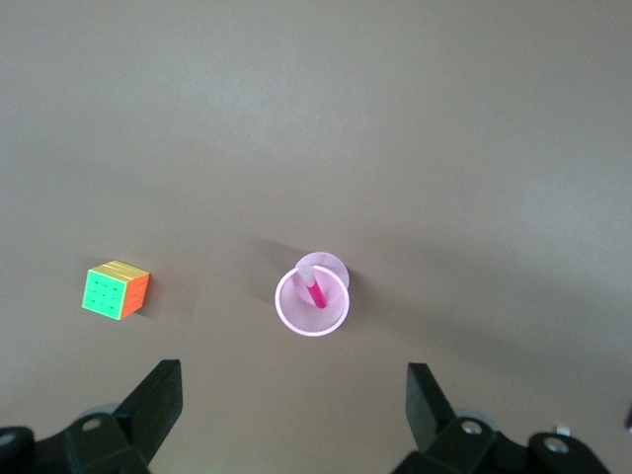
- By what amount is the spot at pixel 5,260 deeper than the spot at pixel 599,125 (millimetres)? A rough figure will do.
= 135
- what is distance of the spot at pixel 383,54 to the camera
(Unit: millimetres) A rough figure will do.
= 496
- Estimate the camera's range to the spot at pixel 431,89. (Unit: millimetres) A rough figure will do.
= 496
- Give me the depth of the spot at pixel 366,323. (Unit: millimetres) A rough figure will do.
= 561
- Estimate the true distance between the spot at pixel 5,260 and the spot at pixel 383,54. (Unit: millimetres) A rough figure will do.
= 662
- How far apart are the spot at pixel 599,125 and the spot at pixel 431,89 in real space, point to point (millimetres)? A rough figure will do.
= 216
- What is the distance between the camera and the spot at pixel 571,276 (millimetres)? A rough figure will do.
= 515
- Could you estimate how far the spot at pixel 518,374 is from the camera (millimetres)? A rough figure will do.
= 547
